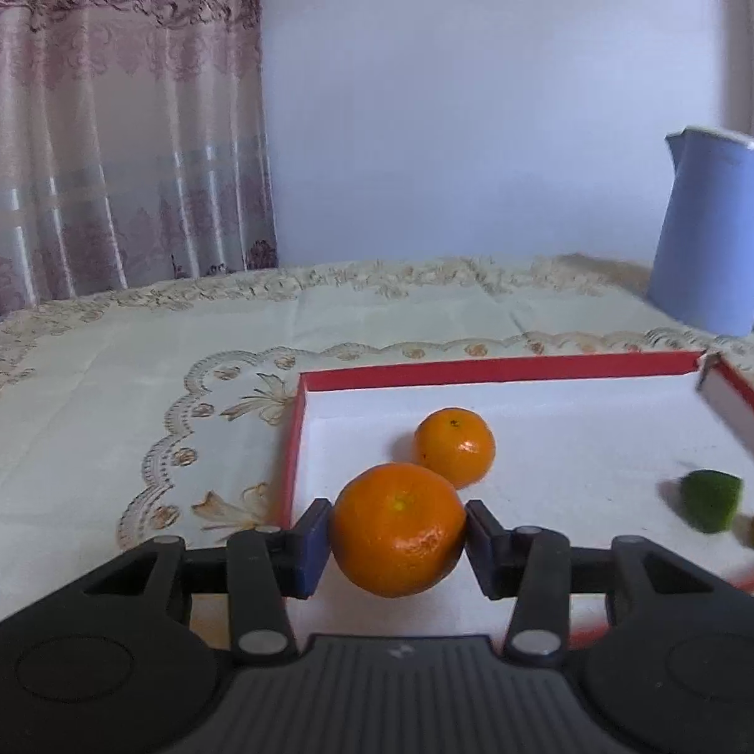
As seen in the photo, which lies farther from the camera: the blue kettle or the mandarin at 398,520?
=> the blue kettle
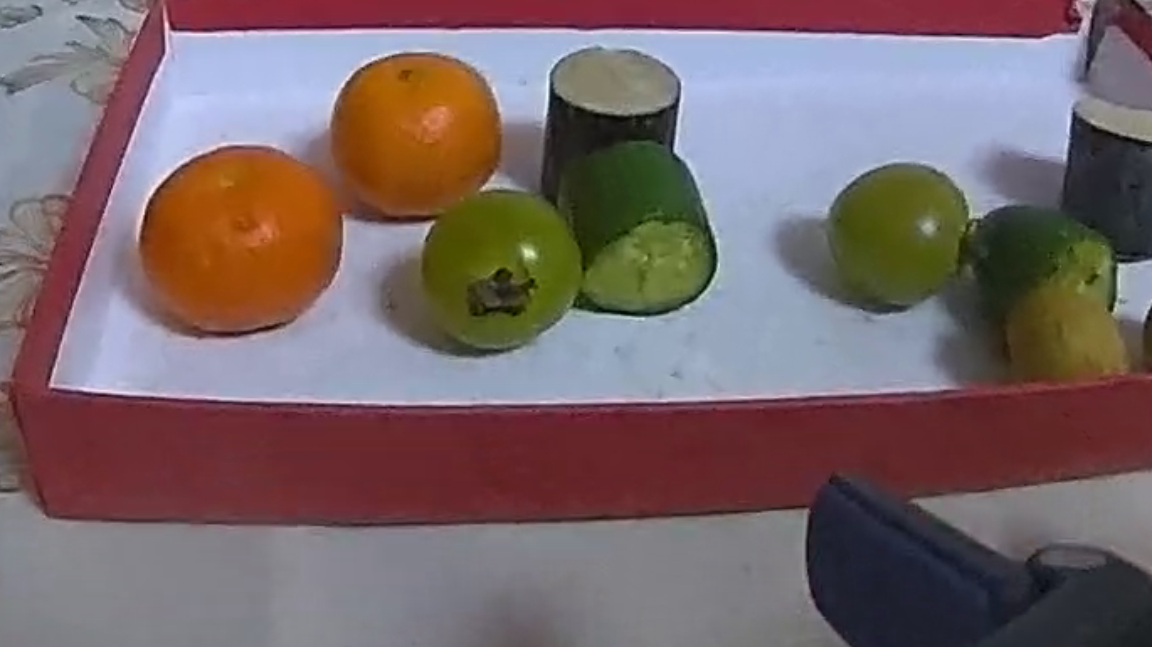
As seen in the photo, which lies farther from the camera: the red tray or the orange at 241,224?
=> the orange
